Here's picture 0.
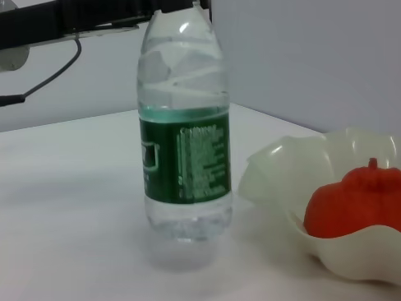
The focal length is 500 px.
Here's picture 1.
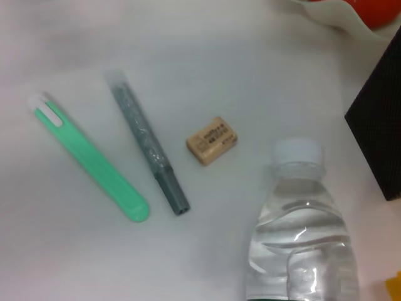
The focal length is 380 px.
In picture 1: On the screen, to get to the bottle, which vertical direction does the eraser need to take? down
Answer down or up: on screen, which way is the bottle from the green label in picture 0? up
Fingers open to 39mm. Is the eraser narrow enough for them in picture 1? yes
